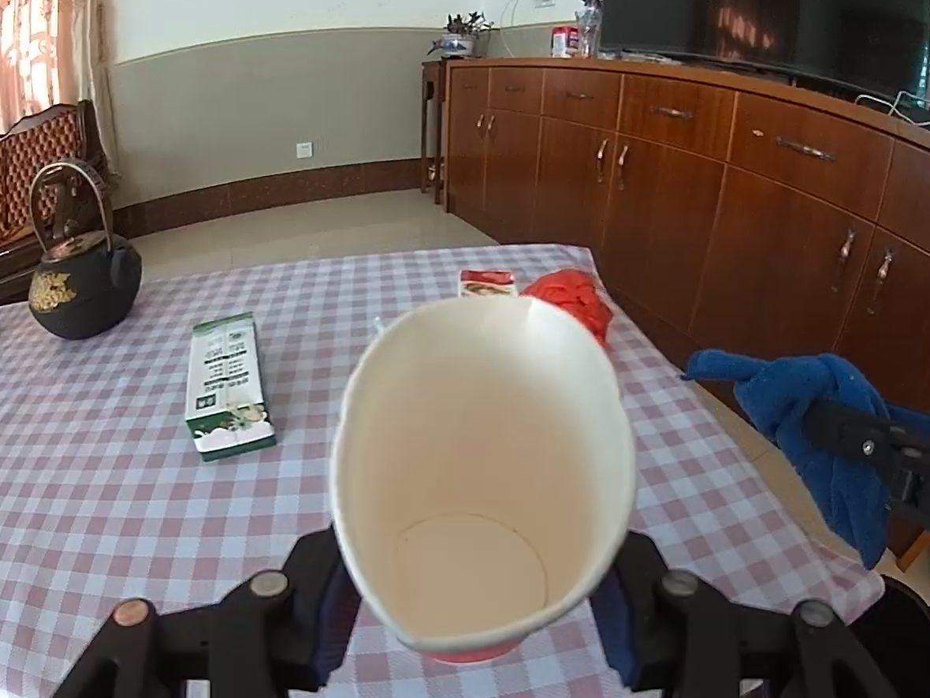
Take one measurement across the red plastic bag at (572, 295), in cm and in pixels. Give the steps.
Physical size ≈ 6.4 cm
Endpoints: (542, 276), (610, 320)
Apparent size = √((610 - 542)² + (320 - 276)²) = 81 px
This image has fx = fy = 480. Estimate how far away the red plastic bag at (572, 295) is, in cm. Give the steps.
Depth = focal length · physical size / apparent size = 480 · 6.4 / 81 = 37.9 cm
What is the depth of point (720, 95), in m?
0.848
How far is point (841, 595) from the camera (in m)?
0.192
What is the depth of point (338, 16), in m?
1.978
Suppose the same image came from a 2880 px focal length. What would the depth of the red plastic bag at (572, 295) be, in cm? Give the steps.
Depth = focal length · physical size / apparent size = 2880 · 6.4 / 81 = 227.6 cm
